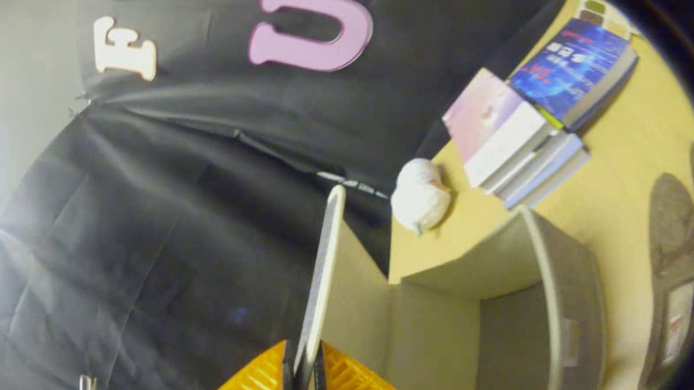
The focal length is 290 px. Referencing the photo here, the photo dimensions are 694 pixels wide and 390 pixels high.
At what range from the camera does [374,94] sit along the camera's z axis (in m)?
0.766

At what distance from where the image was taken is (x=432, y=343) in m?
0.272

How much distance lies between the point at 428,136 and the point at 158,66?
0.904 m

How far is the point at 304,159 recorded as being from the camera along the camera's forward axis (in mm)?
956

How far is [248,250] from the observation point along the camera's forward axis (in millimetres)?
701

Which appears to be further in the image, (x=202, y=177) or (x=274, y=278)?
(x=202, y=177)

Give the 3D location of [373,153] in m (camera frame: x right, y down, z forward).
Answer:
(0.087, -0.152, 0.913)

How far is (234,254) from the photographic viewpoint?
67.8 cm

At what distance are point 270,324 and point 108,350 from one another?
0.423 m

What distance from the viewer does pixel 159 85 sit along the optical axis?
0.776 metres

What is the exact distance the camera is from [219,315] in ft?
1.866

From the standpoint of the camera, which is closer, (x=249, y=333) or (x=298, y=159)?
(x=249, y=333)

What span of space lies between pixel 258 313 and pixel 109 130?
91.1cm

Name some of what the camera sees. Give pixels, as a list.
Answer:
- dark shoe (673, 276)
- yellow tabletop (648, 145)

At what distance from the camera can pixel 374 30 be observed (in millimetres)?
615

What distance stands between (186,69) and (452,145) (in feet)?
2.720

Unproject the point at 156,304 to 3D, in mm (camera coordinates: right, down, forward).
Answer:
(-444, 284, 518)

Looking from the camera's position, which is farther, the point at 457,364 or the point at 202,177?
the point at 202,177
